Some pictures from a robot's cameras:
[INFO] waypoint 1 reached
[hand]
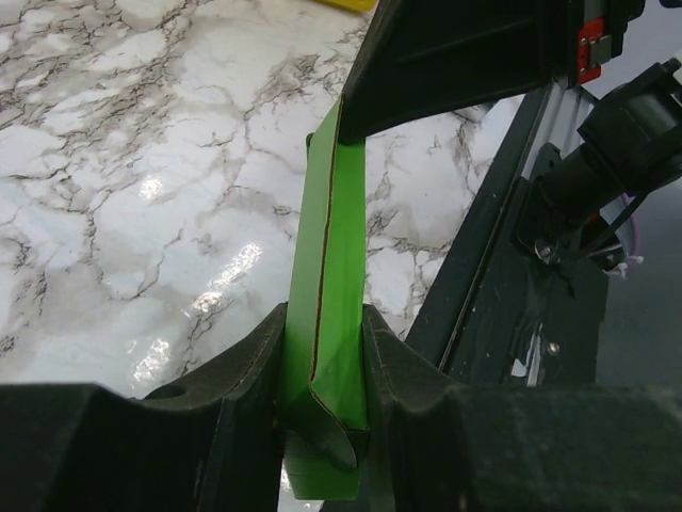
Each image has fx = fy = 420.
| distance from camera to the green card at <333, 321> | 120 millimeters |
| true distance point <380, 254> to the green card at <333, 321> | 200 millimeters |
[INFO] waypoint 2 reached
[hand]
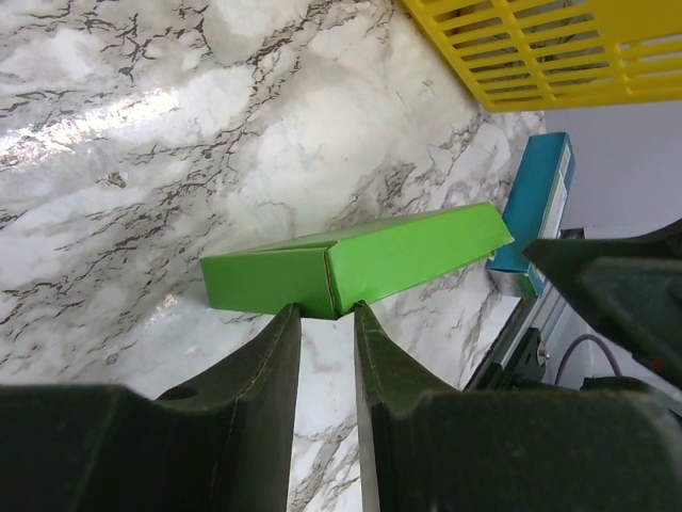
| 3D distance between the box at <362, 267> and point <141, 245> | 93 millimeters |
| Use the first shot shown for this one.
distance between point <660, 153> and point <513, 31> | 266 millimeters |
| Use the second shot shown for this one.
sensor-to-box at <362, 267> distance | 145 millimeters |
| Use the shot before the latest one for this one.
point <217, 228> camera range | 270 millimeters |
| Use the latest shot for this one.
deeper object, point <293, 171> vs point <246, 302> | Point <293, 171> |
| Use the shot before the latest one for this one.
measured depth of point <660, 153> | 327 millimeters |
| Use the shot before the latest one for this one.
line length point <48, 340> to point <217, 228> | 111 millimeters |
